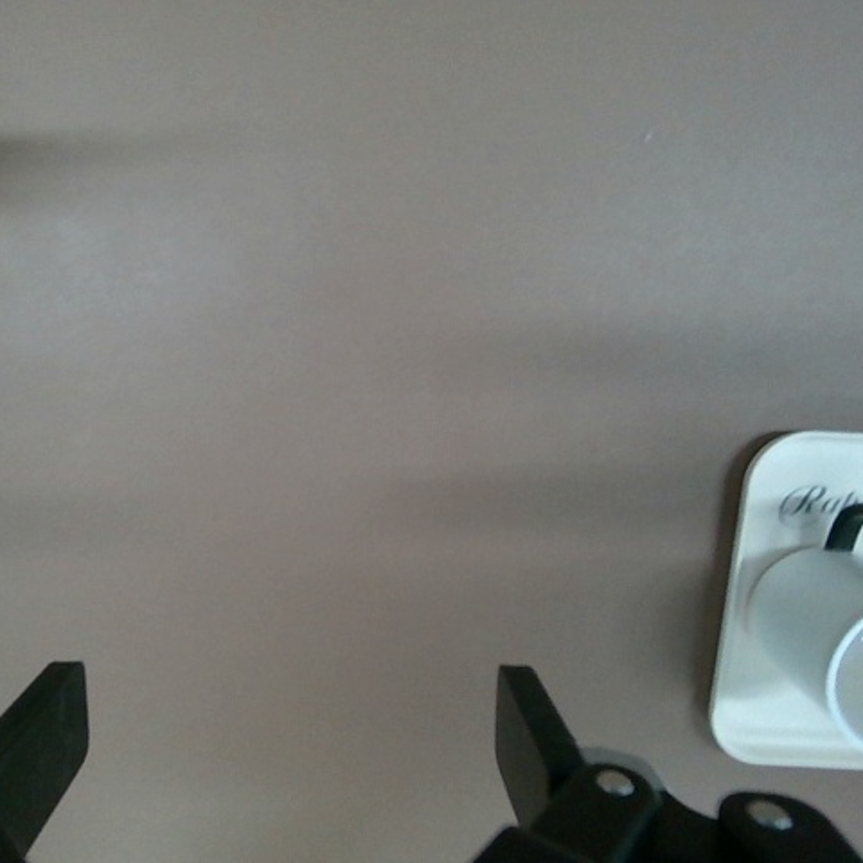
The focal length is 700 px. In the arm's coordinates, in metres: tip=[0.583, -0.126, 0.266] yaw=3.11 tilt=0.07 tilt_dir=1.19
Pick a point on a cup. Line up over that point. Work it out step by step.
Cup: at (826, 610)
Going straight down, the gripper lands at: (328, 472)
Error right in the picture ≈ 0.273 m
Error up in the picture ≈ -0.069 m
Picture right, in the arm's axes = (cos(yaw), sin(yaw)) = (cos(3.11), sin(3.11)) = (-1.000, 0.032)
Picture up, in the arm's axes = (-sin(yaw), cos(yaw)) = (-0.032, -1.000)
Move = error right × picture right + error up × picture up = 0.273 × (-1.000, 0.032) + (-0.069) × (-0.032, -1.000) = (-0.271, 0.078) m
Goal = tip + move = (0.583, -0.126) + (-0.271, 0.078) = (0.312, -0.048) m
Length of the move = √((-0.271)² + 0.078²) = 0.282 m
Already lined up (within 0.02 m)? 0.282 ≥ 0.02, so no
